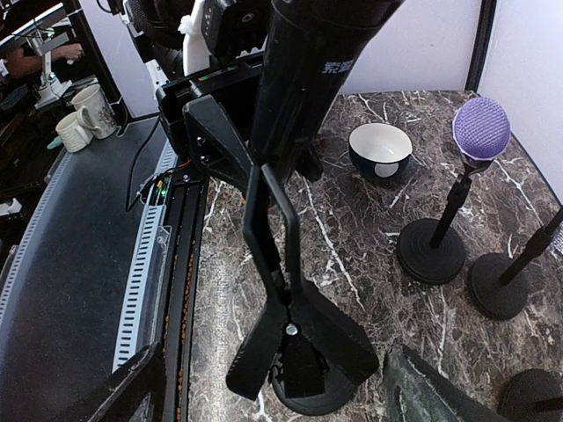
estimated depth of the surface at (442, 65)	0.684 m
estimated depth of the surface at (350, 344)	0.087 m
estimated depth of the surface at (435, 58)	0.668 m
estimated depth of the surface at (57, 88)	1.009 m
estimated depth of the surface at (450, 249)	0.396 m
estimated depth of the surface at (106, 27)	0.567 m
